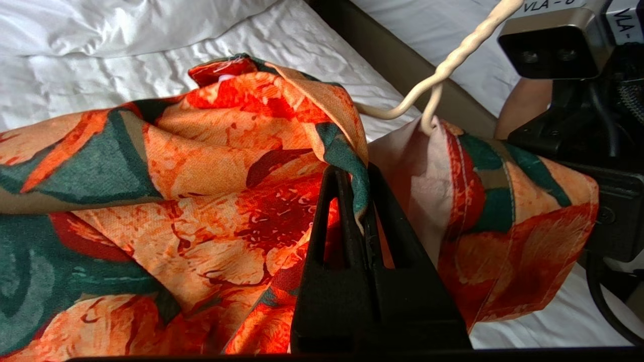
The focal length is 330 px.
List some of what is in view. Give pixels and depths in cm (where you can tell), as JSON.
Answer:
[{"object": "wrinkled bed", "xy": [151, 65], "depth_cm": 70.0}, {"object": "cream wire hanger", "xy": [453, 61]}, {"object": "shirt", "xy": [201, 176]}]

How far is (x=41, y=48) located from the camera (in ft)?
2.118

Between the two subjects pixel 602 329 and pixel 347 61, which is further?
pixel 347 61

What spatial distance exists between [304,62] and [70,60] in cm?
49.0

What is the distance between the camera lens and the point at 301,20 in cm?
90.3

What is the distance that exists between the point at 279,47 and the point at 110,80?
382 millimetres

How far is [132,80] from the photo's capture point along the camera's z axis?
0.664 m

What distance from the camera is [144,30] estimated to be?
69.5 cm

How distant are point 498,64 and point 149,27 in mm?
1039

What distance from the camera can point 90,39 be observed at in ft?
2.190

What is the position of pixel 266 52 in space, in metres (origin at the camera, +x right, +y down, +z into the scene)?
(-0.132, -0.322, 0.793)

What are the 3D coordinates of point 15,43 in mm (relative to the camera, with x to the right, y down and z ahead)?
(-594, -275, 633)

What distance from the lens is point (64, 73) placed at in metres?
0.637

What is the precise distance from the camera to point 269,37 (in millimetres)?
831

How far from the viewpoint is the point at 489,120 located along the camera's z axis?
3.940 ft

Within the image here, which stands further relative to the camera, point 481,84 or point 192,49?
point 481,84

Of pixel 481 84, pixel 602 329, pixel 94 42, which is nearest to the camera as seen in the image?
pixel 602 329

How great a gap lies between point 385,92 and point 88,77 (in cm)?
62.4
